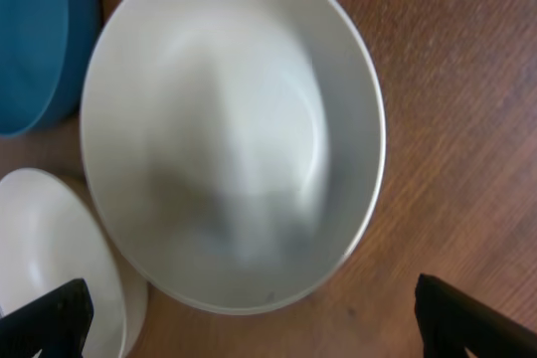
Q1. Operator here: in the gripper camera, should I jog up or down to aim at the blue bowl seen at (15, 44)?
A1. up

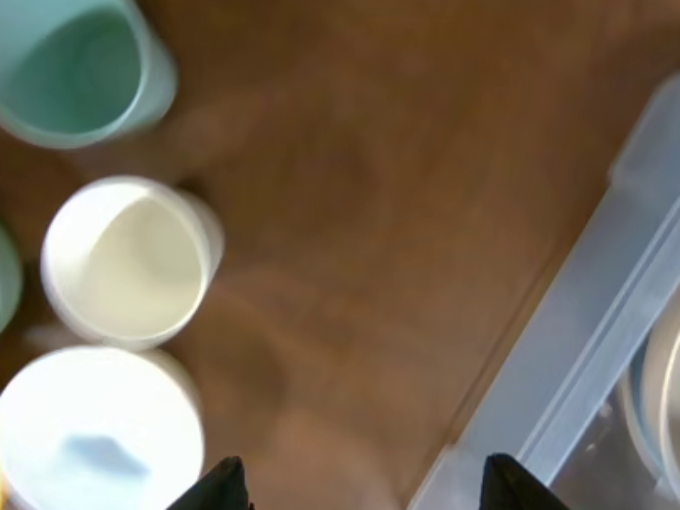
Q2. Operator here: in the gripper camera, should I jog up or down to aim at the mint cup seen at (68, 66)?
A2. up

